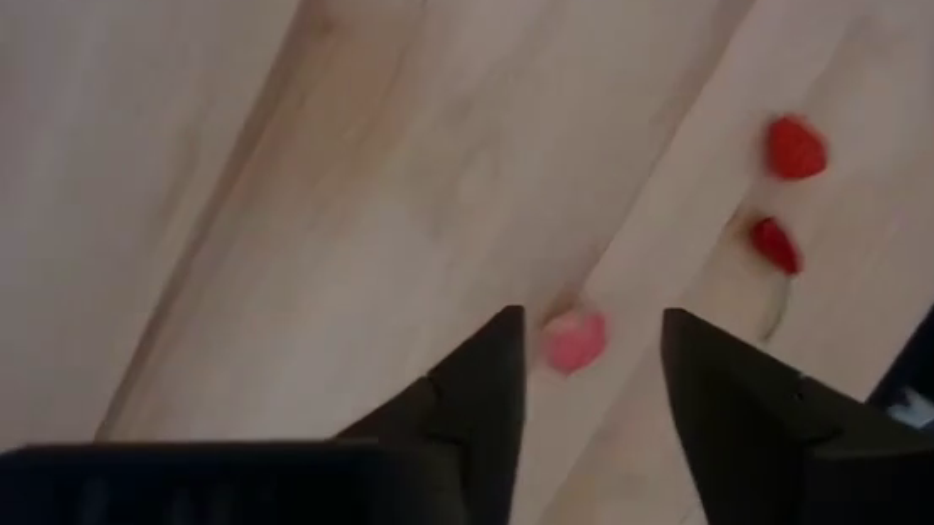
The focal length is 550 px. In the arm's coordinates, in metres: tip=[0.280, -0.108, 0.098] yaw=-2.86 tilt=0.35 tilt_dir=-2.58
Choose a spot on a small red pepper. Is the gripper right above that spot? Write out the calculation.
Small red pepper: pixel (771, 240)
Going straight down, the gripper lands at: (478, 227)
Offset right in the picture: about 0.127 m
Offset up in the picture: about -0.014 m
Picture right, in the arm's axes = (cos(yaw), sin(yaw)) = (cos(-2.86), sin(-2.86)) = (-0.961, -0.278)
Picture up, in the arm's axes = (-sin(yaw), cos(yaw)) = (0.278, -0.961)
Move = offset right * picture right + offset up * picture up = 0.127 * (-0.961, -0.278) + (-0.014) * (0.278, -0.961) = (-0.126, -0.022) m
Target = tip + move = (0.280, -0.108) + (-0.126, -0.022) = (0.154, -0.130) m
Length of the move = sqrt((-0.126)^2 + (-0.022)^2) = 0.128 m
Lined up (within 0.02 m)? 0.128 >= 0.02, so no
